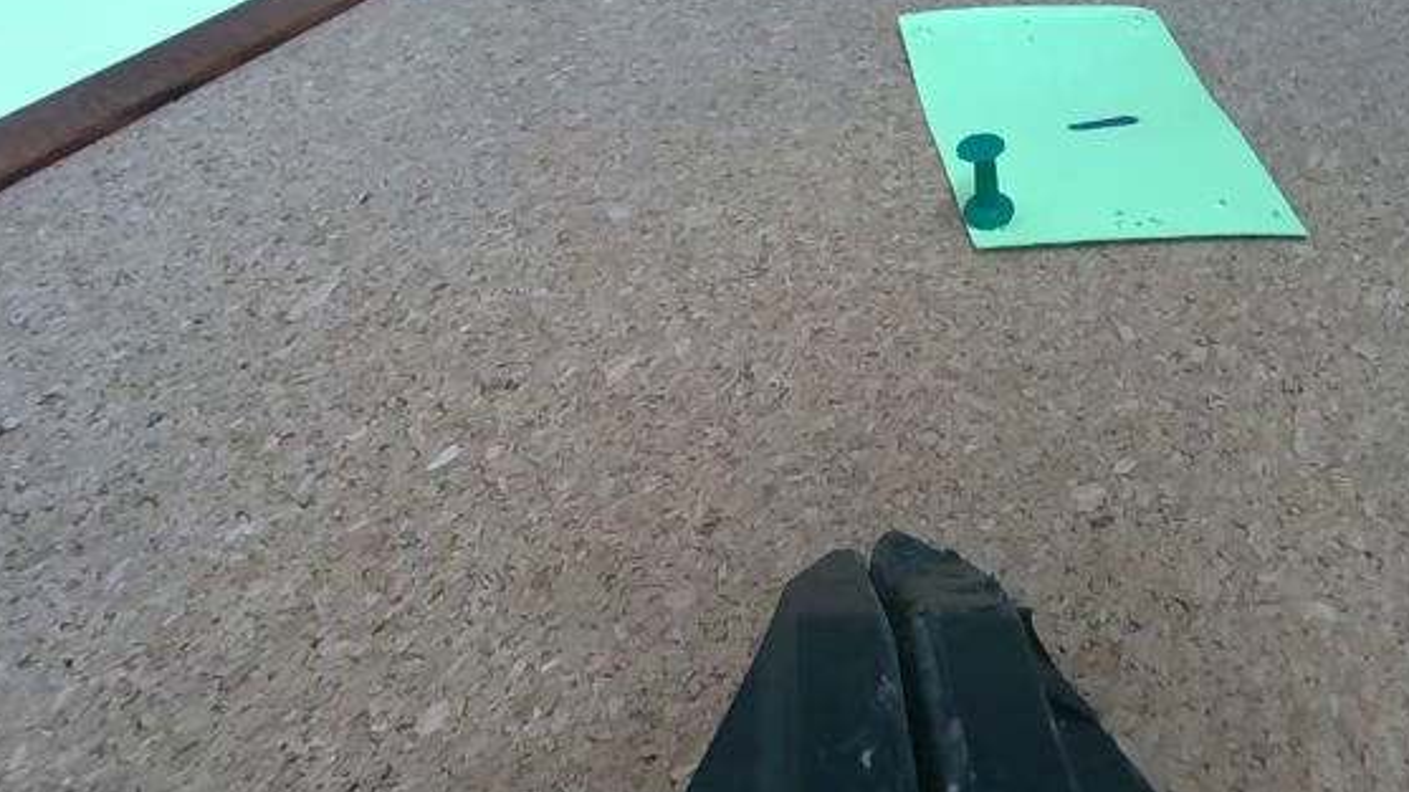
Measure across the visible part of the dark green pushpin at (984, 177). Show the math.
Real size ≈ 1.4 cm
Edge pixels: (980, 134), (990, 229)
Size in pixels = √((990 - 980)² + (229 - 134)²) = 96 px
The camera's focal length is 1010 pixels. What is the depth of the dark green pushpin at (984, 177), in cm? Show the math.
Distance = focal length × real size / size in pixels = 1010 × 1.4 / 96 = 14.7 cm
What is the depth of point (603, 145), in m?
0.169
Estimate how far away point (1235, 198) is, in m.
0.154
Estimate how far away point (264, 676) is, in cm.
10.4
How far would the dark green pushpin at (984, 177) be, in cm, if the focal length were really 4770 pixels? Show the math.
Distance = focal length × real size / size in pixels = 4770 × 1.4 / 96 = 69.6 cm
